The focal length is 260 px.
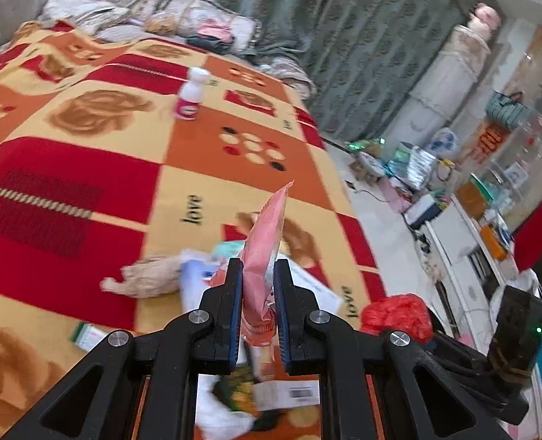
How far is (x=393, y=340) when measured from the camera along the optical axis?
6.8cm

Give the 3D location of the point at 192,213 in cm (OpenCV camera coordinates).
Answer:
(-10.6, -0.9, 34.3)

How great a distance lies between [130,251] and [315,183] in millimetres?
403

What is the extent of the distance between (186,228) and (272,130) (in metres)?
0.400

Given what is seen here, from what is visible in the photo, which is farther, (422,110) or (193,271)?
(422,110)

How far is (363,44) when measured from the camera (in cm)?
170.7

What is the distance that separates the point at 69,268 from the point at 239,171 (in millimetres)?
316

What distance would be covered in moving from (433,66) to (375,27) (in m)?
0.670

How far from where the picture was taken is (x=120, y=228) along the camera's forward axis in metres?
0.271

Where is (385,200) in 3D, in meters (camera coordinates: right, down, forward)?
(0.923, -0.144, 1.966)

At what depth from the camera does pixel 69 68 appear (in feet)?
1.633

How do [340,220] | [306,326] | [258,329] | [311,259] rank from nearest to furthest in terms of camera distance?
1. [306,326]
2. [258,329]
3. [311,259]
4. [340,220]

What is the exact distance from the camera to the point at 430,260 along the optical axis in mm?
1626

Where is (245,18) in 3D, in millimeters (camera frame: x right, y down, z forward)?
(-144, -1274, 1300)

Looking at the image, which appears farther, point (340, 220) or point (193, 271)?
point (340, 220)

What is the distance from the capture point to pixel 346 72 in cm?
189.4

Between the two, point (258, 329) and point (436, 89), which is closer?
point (258, 329)

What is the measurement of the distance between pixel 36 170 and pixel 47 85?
0.410m

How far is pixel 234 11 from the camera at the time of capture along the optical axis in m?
1.335

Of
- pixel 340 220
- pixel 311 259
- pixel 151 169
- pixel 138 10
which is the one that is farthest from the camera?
pixel 138 10

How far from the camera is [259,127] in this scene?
0.610m

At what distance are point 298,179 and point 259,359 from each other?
14.58 inches

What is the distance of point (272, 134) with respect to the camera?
61.6 centimetres
